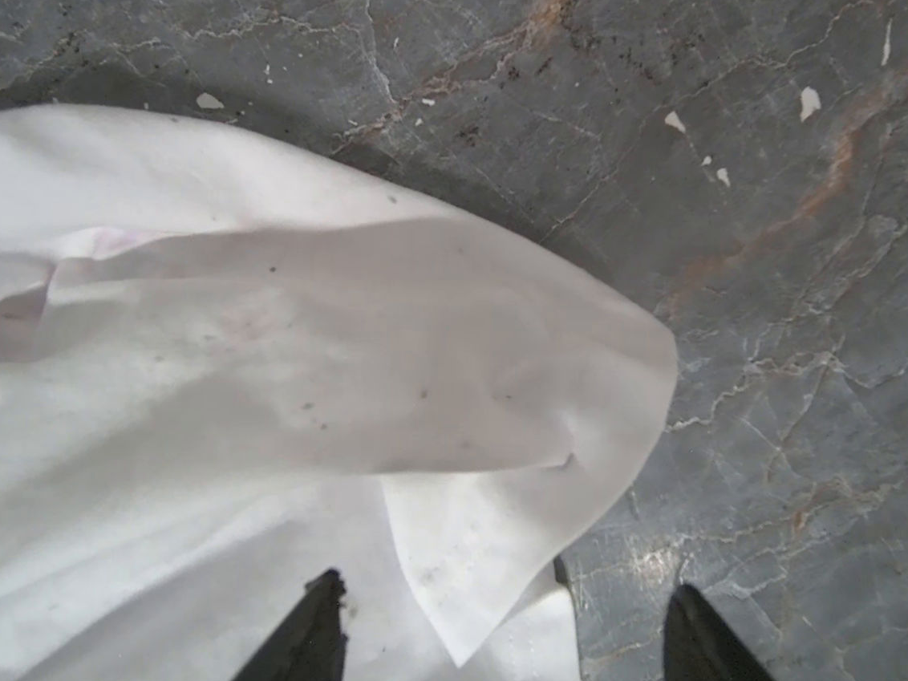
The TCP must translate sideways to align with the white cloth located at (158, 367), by 11.3 cm to the left.
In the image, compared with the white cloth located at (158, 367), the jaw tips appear lower.
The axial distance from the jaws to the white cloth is 7.7 cm.
